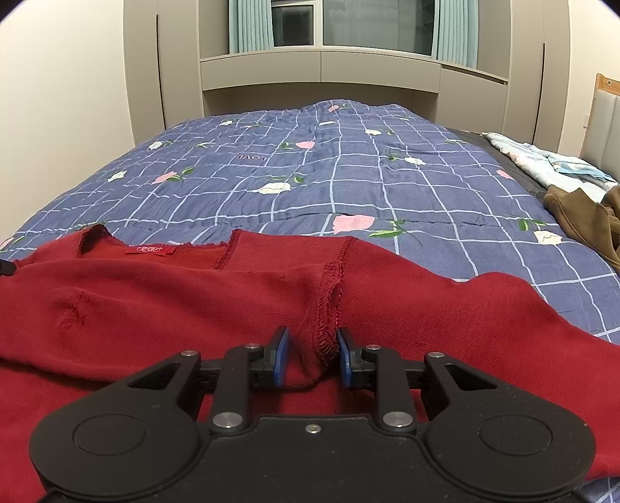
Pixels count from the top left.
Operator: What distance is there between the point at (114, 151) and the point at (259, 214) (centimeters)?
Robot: About 166.7 centimeters
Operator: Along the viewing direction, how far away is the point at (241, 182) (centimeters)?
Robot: About 40.5 centimeters
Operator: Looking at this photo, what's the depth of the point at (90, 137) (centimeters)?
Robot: About 112.1 centimeters
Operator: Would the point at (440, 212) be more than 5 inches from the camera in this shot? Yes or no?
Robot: Yes
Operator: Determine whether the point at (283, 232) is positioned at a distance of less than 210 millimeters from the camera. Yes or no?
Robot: No
